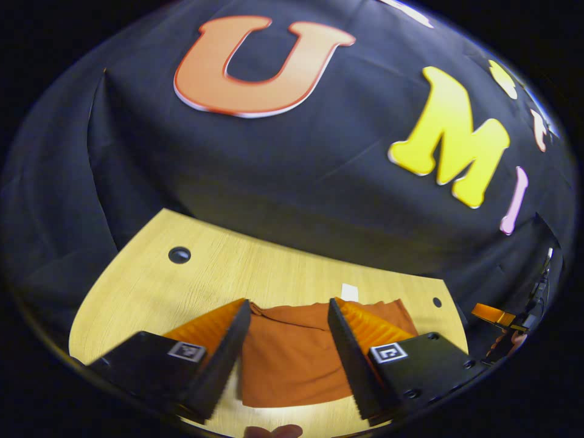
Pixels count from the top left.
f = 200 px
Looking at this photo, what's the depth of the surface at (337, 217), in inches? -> Estimated at 15.2 inches.
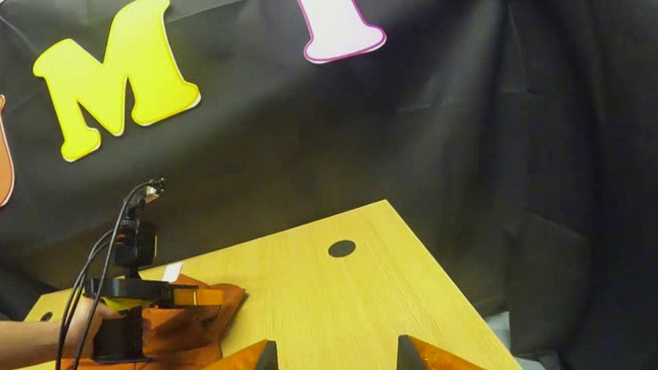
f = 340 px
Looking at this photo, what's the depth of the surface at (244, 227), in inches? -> Estimated at 29.3 inches.
